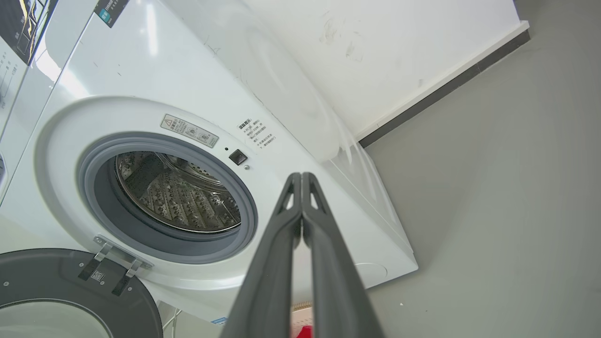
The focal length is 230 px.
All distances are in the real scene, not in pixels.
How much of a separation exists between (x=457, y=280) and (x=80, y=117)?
0.75 meters

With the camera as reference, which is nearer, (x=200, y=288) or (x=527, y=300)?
(x=527, y=300)

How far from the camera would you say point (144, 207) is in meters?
0.59

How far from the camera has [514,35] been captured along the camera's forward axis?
0.76 meters

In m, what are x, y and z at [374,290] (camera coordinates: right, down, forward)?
(0.193, 0.319, 0.587)

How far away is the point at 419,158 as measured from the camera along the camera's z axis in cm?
78.3

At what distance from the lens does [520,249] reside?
17.32 inches

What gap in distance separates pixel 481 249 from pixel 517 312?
132 mm

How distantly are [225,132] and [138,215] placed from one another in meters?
0.39

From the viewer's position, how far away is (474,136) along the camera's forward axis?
2.259 ft

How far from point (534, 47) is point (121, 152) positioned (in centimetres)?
120.5

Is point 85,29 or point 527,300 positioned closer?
point 85,29

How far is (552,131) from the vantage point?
537 mm

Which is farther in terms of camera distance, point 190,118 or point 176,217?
point 176,217

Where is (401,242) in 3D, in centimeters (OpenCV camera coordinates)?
(23.1, 17.4, 52.2)

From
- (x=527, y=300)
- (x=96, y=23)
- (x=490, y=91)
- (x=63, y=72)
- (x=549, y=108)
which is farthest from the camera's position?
(x=490, y=91)

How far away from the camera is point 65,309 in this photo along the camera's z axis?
43.3 centimetres

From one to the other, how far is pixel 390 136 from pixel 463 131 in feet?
0.93

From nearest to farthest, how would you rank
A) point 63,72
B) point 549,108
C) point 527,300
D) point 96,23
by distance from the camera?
point 96,23 < point 63,72 < point 527,300 < point 549,108

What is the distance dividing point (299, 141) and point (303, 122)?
81 mm

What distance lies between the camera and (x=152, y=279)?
0.58 metres

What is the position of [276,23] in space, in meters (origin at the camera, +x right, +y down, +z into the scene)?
(-0.078, -0.490, 0.788)

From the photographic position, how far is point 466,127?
28.79 inches
